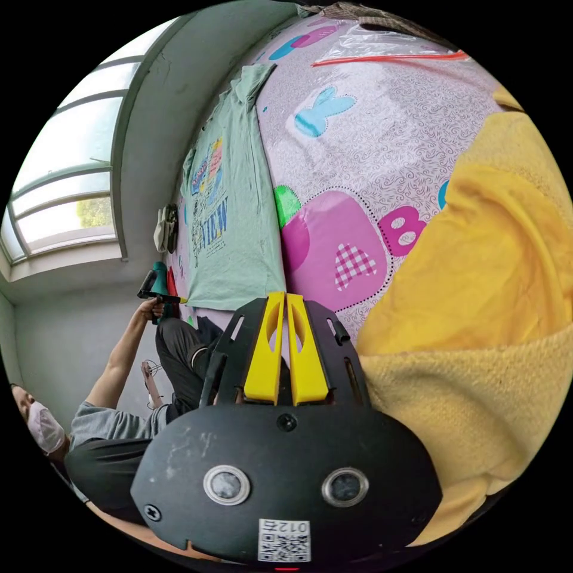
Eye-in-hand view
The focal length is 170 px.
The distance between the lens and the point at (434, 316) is 7 centimetres.
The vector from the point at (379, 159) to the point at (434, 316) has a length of 17 centimetres.
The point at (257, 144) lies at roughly 25 centimetres from the camera.
